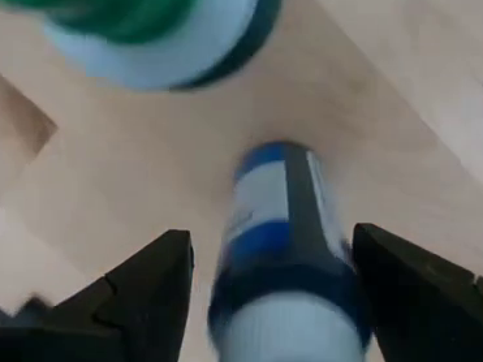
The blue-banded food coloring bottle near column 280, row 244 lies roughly 18 millimetres from the fingertips.
